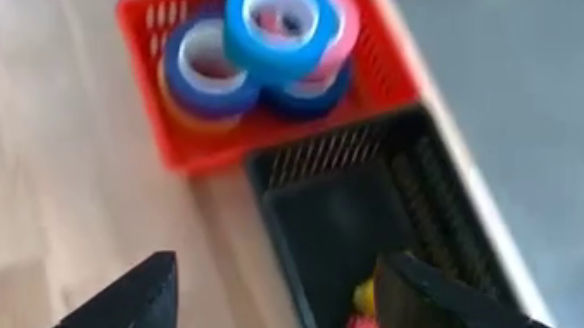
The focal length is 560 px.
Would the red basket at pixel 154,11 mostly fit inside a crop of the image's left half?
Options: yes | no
yes

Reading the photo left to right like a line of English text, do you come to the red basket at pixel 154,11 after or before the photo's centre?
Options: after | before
before

